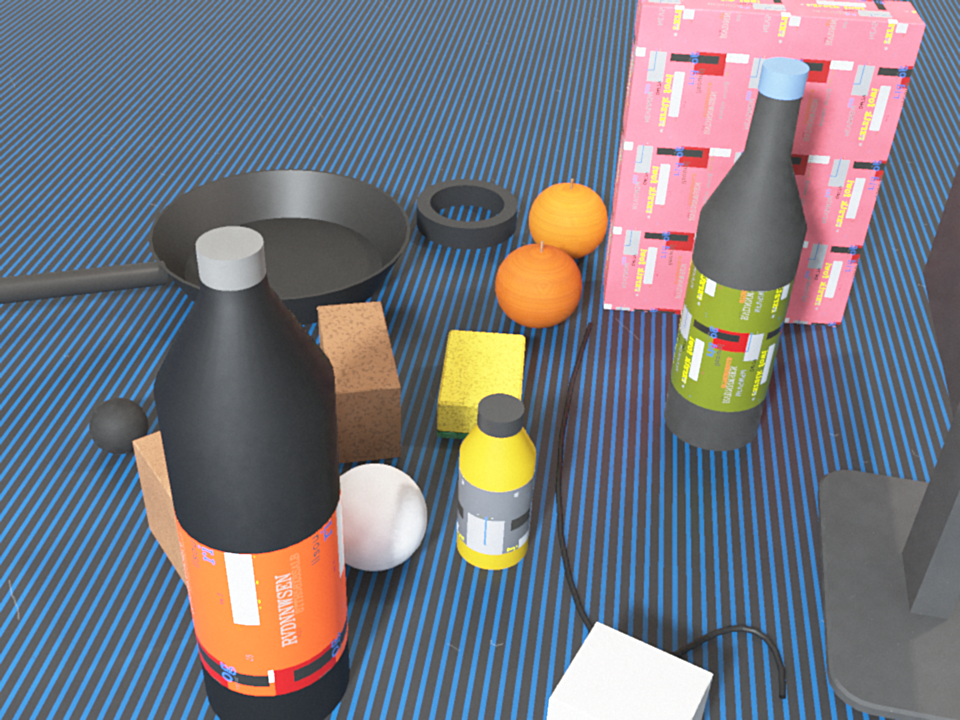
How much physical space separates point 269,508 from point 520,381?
36.3 cm

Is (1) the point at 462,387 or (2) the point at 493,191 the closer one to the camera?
(1) the point at 462,387

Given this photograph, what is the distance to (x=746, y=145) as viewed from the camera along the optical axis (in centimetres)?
75.5

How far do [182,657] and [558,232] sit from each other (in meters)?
0.54

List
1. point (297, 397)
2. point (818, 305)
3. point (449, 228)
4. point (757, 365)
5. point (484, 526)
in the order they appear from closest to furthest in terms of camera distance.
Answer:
point (297, 397) < point (484, 526) < point (757, 365) < point (818, 305) < point (449, 228)

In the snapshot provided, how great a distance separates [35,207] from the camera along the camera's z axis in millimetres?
1136

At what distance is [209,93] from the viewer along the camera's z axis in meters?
1.38

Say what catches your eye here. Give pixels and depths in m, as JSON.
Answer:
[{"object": "bottle", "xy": [256, 491], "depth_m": 0.534}, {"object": "box", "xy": [362, 381], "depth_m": 0.814}]

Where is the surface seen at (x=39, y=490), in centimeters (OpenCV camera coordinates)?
(-32.2, 9.5, 80.9)

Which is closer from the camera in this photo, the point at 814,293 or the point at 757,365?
the point at 757,365

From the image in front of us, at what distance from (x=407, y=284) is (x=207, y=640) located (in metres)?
0.49

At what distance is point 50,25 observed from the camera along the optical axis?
1538mm

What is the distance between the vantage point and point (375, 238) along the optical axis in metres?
1.09

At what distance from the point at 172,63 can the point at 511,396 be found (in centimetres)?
93.7

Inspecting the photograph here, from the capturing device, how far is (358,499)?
0.72 meters

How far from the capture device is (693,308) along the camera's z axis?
819 millimetres

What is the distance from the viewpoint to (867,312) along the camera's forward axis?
1.04 metres

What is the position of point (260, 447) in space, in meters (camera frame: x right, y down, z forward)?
(-0.103, 0.041, 0.519)
